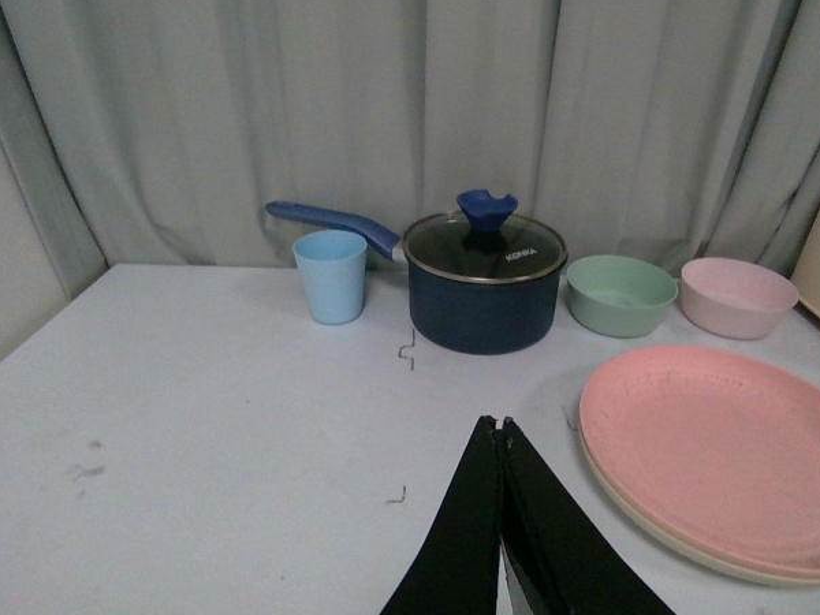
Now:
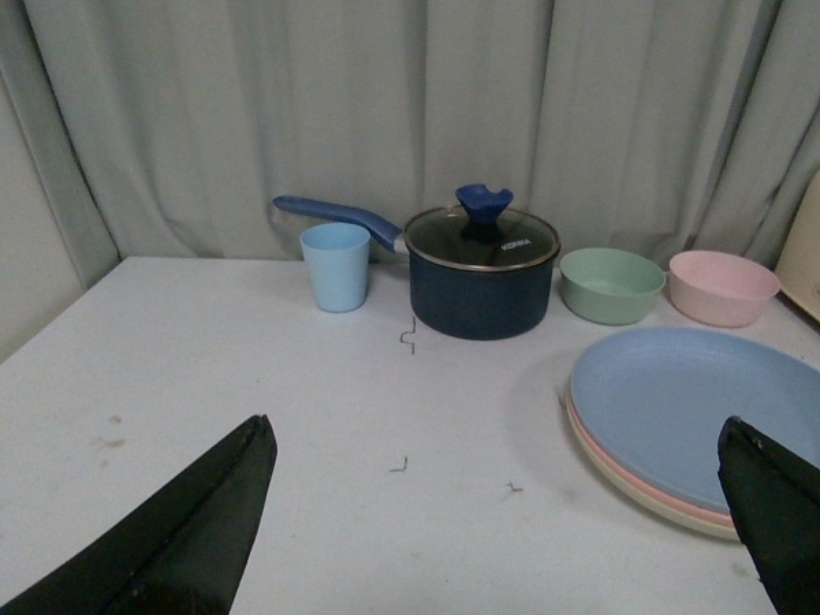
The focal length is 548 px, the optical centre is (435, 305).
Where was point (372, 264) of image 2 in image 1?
[369, 272]
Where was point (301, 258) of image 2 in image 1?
[295, 267]
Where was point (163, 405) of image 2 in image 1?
[146, 427]
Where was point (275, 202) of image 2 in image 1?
[267, 208]
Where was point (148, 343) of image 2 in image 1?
[133, 359]
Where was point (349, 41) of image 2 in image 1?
[344, 39]
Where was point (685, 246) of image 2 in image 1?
[697, 252]
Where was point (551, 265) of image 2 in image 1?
[558, 274]
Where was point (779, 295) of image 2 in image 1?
[798, 306]
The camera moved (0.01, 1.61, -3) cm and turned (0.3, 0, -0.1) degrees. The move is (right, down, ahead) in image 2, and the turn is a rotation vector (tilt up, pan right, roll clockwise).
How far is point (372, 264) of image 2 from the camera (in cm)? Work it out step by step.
Same point in image 1: (369, 272)
Lens distortion: small
Corrected for the turn = (369, 272) rotated by (-0.3, 0, 0.1) degrees = (369, 275)
Disparity in y = 275 - 264 = 11 px
Pixels from centre = 275 - 305 = -30 px
Depth = (focal length * move down - pixels from centre * move ahead) / disparity = (548 * 1.61 - (-30) * (-3)) / 11 = (882.28 - 90) / 11 = 792.28 / 11 = 72.0 cm
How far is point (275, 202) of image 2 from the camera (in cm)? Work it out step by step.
Same point in image 1: (267, 208)
Lens distortion: small
Corrected for the turn = (267, 208) rotated by (-0.3, 0, 0.1) degrees = (267, 211)
Disparity in y = 211 - 202 = 9 px, too small to triangulate
Depth by eye ≈ 65.5 cm
